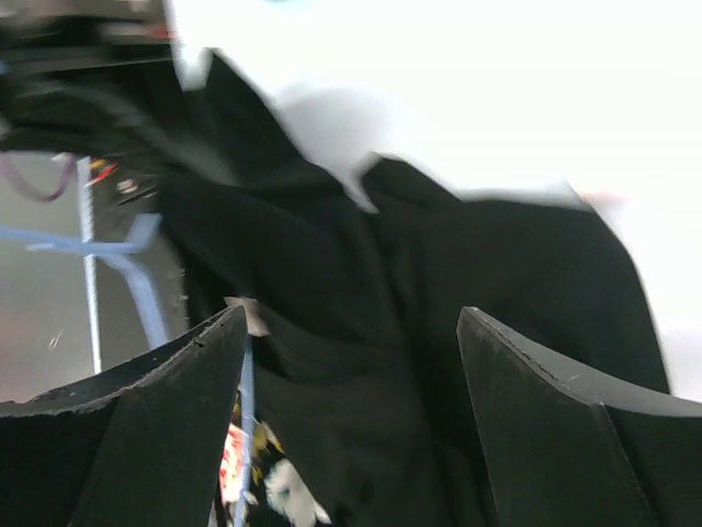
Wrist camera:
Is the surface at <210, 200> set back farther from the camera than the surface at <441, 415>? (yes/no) no
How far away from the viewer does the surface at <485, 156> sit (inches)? 14.2
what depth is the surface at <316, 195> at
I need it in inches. 13.1
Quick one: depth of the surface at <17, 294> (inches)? 20.9
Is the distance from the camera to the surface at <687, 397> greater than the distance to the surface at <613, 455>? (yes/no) yes
